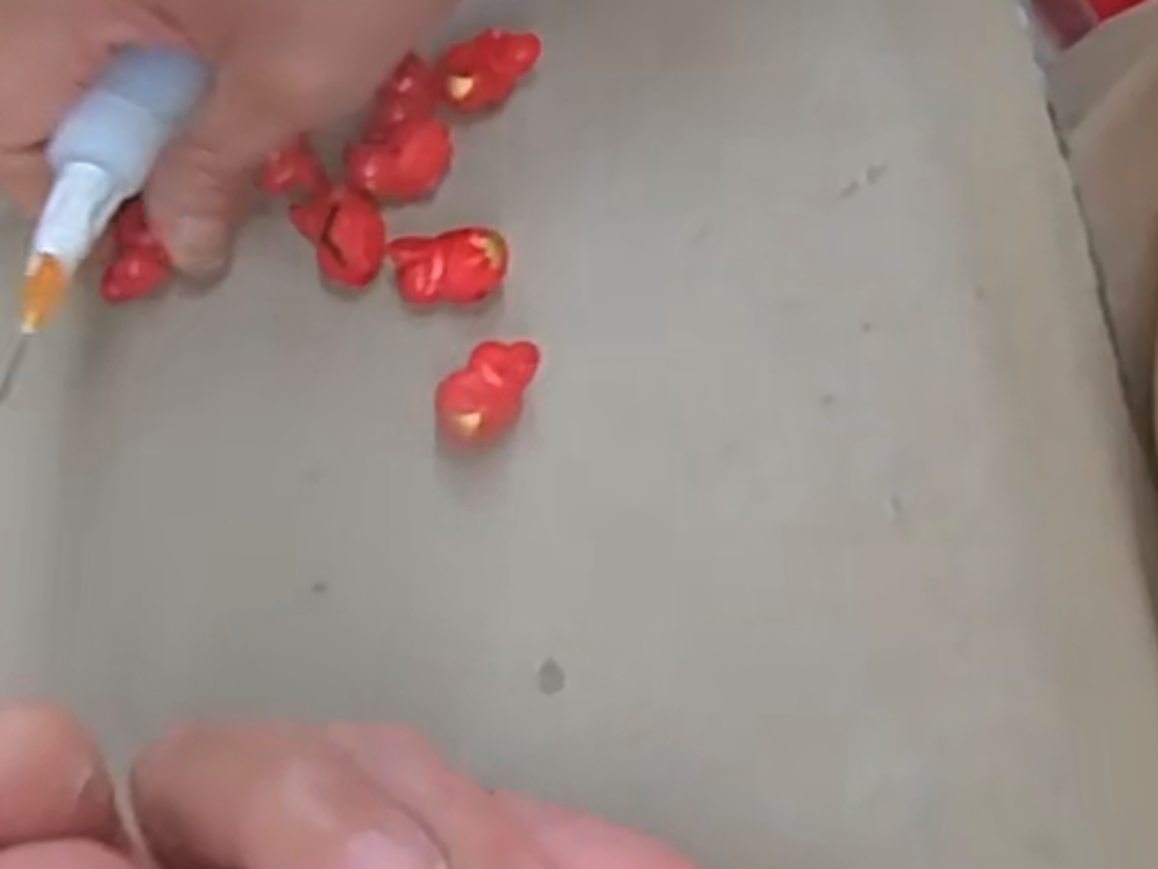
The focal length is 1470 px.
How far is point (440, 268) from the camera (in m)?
0.267
